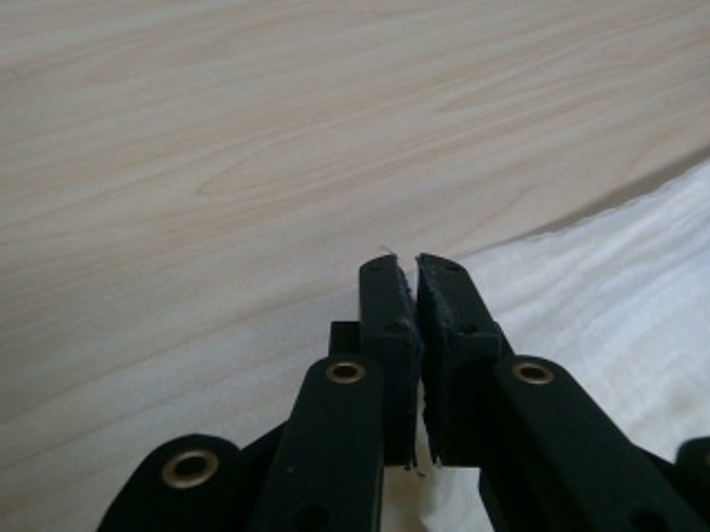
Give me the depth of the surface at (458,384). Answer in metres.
The depth is 0.079 m.

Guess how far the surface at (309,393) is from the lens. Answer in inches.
2.7 in.

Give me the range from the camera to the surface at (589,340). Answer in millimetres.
149 mm or so.

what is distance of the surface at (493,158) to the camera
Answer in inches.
Looks like 7.2 in.

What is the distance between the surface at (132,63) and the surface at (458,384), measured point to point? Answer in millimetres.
About 183 mm, straight-line.

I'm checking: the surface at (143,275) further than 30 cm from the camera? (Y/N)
N

